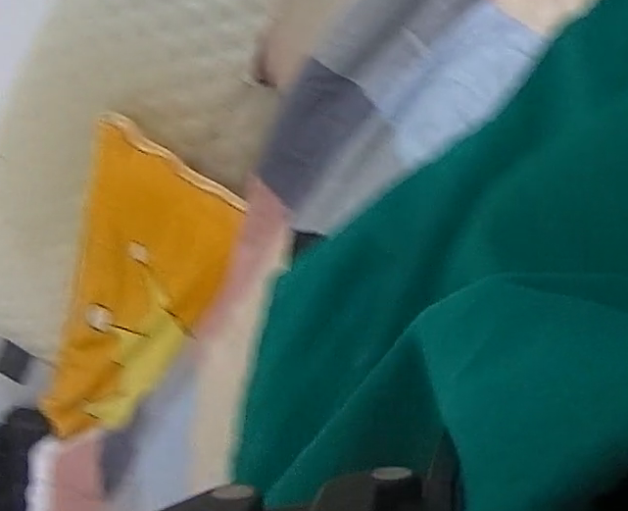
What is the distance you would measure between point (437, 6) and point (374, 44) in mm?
85

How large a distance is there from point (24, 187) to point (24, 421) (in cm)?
63.4

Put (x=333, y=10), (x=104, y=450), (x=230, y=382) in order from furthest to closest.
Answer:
(x=104, y=450), (x=333, y=10), (x=230, y=382)

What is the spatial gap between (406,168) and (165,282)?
581mm

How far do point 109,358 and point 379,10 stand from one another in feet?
2.54

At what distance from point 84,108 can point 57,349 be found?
525 mm

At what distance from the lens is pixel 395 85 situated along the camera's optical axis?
0.77 m

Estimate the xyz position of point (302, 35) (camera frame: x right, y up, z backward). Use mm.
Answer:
(-26, 308, -1002)

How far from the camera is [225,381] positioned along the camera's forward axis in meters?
0.81

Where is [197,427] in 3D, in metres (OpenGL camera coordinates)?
(-0.143, -0.196, -0.834)

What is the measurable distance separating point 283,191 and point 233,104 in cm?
37.5

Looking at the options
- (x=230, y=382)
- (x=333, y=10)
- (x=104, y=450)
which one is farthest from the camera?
(x=104, y=450)

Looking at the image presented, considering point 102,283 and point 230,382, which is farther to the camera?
point 102,283

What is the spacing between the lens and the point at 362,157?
2.504ft

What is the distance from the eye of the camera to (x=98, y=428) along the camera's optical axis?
1168 millimetres

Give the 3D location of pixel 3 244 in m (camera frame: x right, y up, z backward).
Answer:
(-0.644, 0.024, -1.397)

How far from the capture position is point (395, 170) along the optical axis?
679 millimetres

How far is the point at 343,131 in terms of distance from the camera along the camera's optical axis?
81.1cm

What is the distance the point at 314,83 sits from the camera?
2.788ft

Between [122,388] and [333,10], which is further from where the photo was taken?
[122,388]

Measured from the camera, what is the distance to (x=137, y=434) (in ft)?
3.44

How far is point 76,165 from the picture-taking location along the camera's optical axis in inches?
50.62
